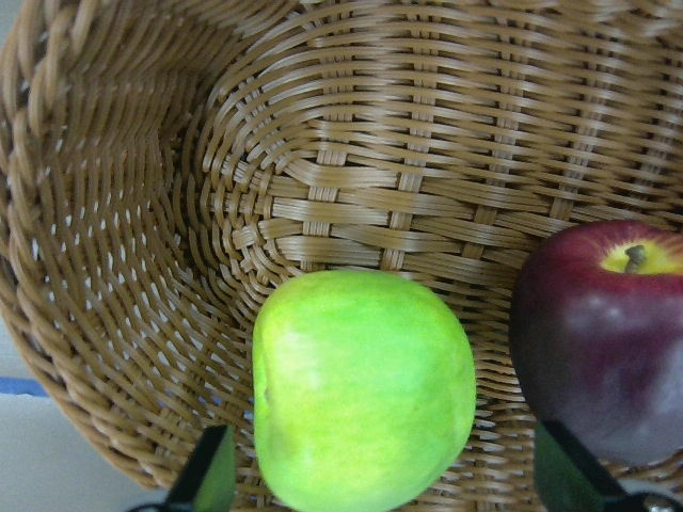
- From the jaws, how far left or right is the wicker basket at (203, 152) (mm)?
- 67 millimetres left
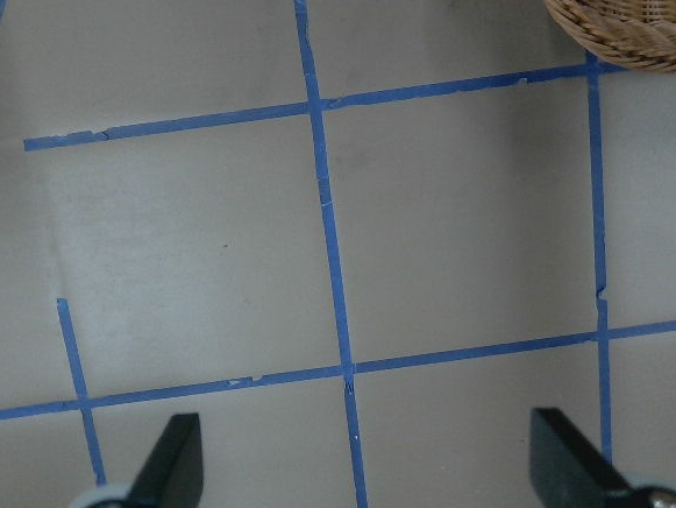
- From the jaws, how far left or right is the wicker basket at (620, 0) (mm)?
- 224 millimetres right
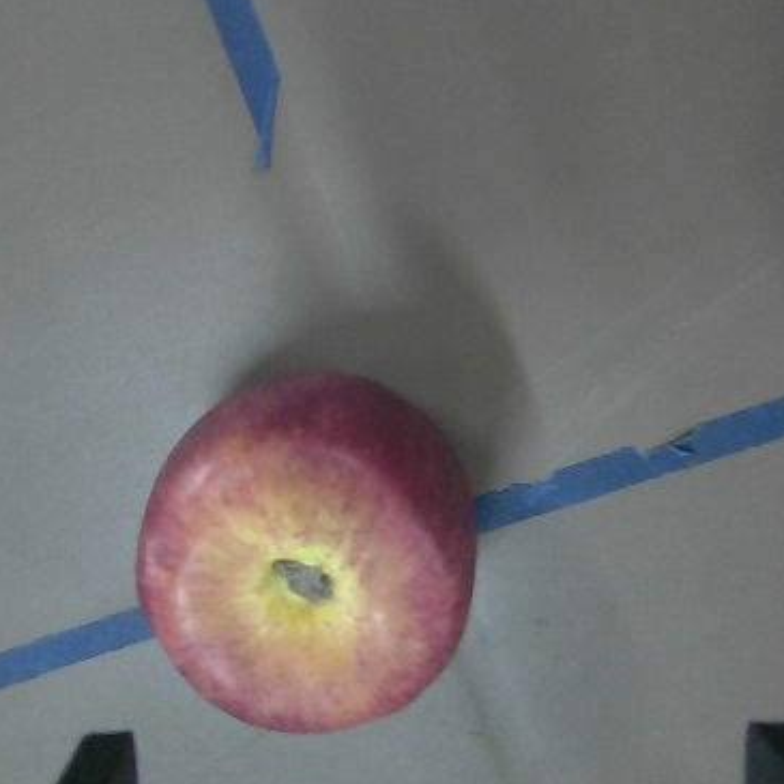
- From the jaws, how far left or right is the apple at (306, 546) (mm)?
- 23 millimetres left
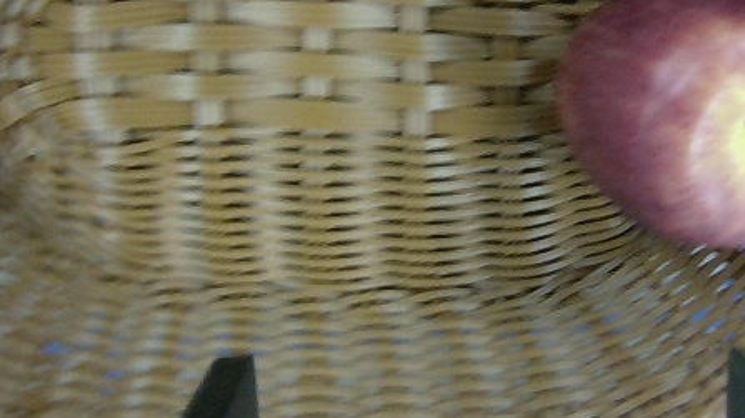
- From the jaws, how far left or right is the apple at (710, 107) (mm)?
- 61 millimetres right
